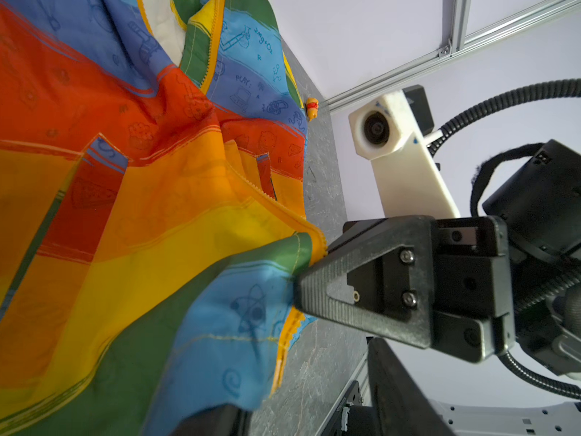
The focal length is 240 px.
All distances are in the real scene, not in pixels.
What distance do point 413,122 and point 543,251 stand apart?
0.392 ft

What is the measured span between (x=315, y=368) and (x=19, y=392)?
0.35m

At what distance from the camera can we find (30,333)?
135mm

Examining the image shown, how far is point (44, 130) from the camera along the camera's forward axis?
0.14m

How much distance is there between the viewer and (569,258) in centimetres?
14.3

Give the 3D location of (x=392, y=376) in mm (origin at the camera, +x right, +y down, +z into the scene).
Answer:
(29, 42, 68)

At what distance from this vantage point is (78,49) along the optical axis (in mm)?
153

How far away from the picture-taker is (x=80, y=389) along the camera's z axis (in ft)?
0.46

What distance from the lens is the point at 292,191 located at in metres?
0.38

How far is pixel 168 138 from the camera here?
0.21 m

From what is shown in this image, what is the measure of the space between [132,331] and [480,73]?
90.5 centimetres

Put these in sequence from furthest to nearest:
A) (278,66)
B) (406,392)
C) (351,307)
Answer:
(278,66), (351,307), (406,392)

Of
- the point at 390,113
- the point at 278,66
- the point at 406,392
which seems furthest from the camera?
the point at 278,66

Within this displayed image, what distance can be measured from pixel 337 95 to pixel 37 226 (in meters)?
0.82

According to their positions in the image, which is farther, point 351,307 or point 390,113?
point 390,113

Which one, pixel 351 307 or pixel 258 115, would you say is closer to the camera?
pixel 351 307

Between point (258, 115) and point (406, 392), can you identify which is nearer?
point (406, 392)

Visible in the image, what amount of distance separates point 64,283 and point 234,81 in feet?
0.79

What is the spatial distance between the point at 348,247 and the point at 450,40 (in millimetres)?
804

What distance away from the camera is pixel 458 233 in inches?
4.75

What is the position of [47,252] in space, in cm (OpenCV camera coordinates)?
(-13.3, 1.8, 14.5)

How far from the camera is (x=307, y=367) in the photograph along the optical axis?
37.4 cm

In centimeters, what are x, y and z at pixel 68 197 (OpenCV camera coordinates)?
(-13.2, -1.2, 15.7)
